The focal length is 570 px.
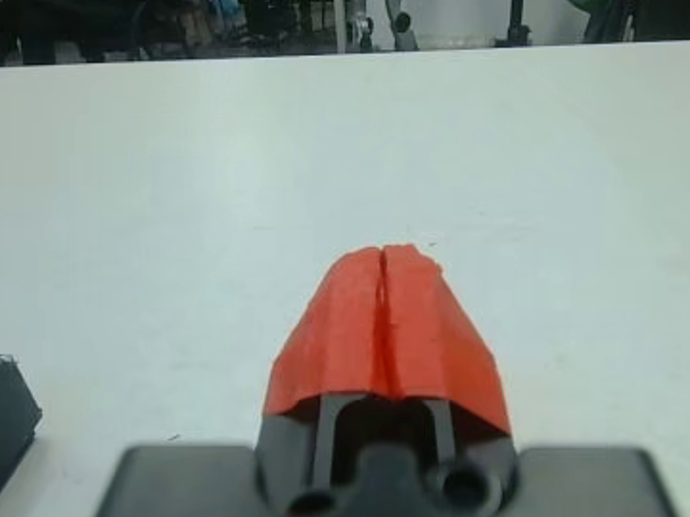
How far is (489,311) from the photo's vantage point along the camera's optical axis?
0.213 meters

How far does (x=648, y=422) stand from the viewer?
0.157 meters

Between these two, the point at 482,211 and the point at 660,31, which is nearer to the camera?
the point at 482,211

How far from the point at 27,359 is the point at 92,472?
0.070 m

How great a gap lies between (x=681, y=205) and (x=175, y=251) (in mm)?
248

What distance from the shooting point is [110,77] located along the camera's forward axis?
64.3 centimetres

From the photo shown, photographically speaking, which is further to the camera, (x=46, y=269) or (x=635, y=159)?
(x=635, y=159)

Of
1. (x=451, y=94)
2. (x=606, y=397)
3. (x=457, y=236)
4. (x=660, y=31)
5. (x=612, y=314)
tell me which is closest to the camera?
(x=606, y=397)

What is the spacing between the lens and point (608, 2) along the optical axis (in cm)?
214.4

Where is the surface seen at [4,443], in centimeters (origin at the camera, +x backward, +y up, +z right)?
(-16.1, -5.2, -9.5)

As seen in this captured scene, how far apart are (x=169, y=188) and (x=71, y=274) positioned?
99 millimetres

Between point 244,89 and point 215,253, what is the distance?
0.327 m

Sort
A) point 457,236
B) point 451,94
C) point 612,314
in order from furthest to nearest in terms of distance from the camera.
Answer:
point 451,94 > point 457,236 > point 612,314

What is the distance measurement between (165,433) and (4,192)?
0.263m

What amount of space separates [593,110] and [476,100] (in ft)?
0.293

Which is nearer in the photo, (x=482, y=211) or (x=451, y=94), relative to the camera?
(x=482, y=211)

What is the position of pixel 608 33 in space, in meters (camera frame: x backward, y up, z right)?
(-2.160, 0.834, 0.982)

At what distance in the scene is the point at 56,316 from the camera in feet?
0.769

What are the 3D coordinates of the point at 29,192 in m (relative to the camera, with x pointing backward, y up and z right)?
(-0.363, 0.039, -0.190)

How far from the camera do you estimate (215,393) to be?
0.608 ft

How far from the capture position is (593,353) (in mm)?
187

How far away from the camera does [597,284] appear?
8.77 inches

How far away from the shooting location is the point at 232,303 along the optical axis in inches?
9.18
